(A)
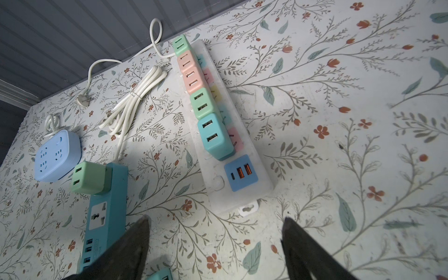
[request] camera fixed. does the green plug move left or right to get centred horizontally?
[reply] right
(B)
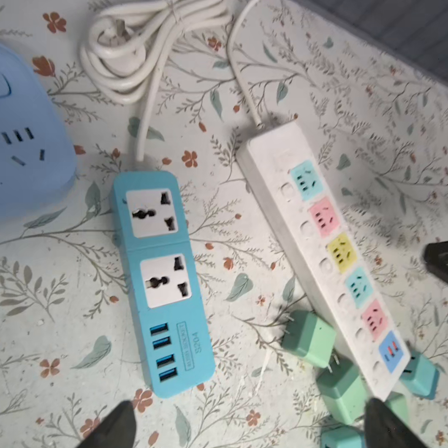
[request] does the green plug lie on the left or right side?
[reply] right
